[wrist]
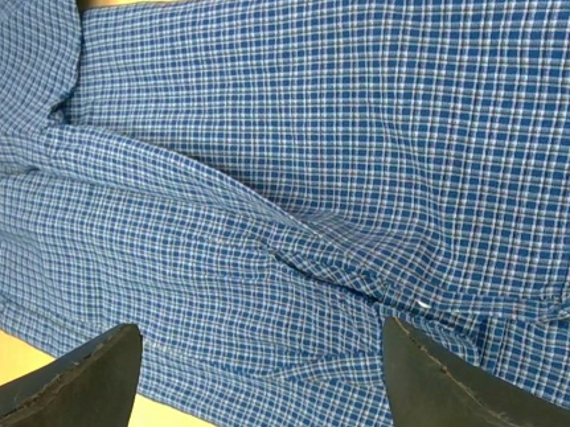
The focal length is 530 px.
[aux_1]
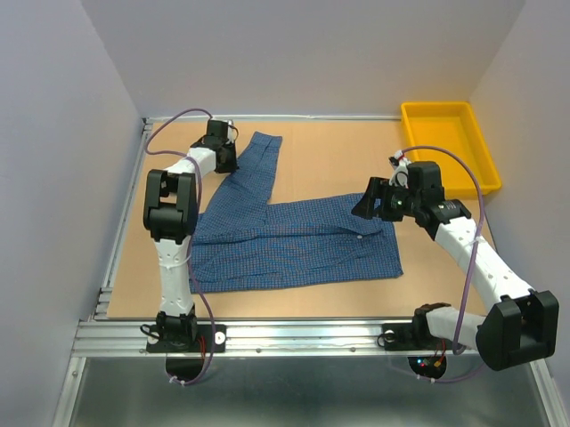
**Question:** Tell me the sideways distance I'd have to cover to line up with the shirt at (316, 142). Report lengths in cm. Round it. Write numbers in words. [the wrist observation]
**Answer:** right: three centimetres

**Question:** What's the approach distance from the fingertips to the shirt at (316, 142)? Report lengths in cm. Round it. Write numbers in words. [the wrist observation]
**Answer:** fifteen centimetres

